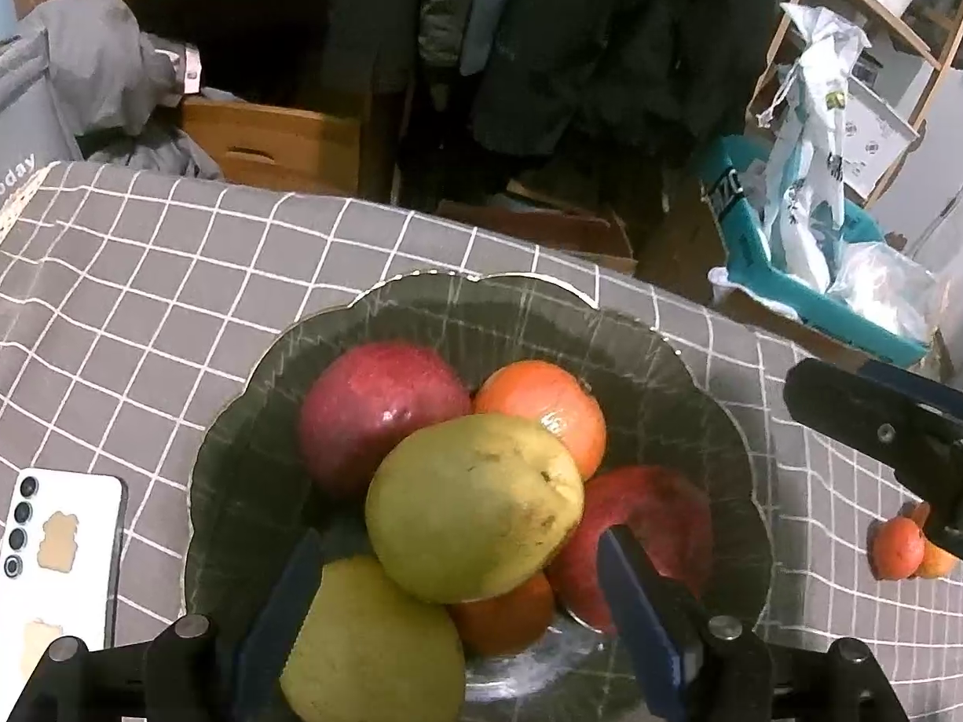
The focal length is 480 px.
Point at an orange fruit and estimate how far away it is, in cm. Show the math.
Location: (531, 388)
Endpoints: (492, 374), (604, 443)
Size in the image = sqrt((604 - 492)^2 + (443 - 374)^2) = 132 px
Real size ≈ 5.6 cm
Depth = focal length * real size / size in the image = 480 * 5.6 / 132 = 20.4 cm
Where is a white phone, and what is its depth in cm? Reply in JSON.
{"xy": [64, 519], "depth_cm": 17.4}
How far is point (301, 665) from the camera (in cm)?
13.5
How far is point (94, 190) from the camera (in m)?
0.25
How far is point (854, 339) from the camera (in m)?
0.41
